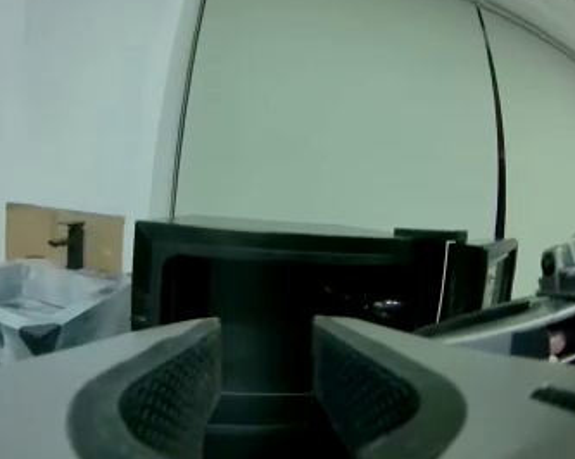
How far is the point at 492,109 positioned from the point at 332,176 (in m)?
1.11

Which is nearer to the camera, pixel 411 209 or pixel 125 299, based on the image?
pixel 125 299

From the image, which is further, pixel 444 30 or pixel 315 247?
pixel 444 30

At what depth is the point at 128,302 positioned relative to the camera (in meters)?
0.70

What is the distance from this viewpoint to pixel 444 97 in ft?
3.83

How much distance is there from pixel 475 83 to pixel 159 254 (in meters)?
1.75

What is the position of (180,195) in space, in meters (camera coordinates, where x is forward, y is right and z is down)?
(1.046, -0.457, -0.138)

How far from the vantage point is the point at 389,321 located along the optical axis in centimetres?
35.1

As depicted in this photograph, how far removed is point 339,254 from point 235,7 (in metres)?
1.36

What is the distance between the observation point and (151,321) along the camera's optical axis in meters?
0.26

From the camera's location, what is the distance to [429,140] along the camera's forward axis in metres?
1.17

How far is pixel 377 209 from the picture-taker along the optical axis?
3.818 feet

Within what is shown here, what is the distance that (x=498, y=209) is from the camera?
49.90 inches

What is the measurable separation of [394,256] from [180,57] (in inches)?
43.70

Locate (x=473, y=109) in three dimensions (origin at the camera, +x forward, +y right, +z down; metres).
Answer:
(1.197, 1.054, -0.629)

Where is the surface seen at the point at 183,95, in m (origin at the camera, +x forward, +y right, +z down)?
(0.993, -0.454, -0.585)

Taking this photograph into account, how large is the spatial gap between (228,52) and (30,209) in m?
1.10

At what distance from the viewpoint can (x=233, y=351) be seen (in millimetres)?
569

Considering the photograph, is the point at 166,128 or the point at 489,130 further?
the point at 489,130

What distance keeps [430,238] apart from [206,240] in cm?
26.0

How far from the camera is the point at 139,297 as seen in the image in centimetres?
25.5

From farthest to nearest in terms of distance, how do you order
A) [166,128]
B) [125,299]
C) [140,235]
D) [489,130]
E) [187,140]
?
[489,130], [187,140], [166,128], [125,299], [140,235]

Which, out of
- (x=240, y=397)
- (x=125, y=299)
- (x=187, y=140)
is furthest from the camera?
(x=187, y=140)
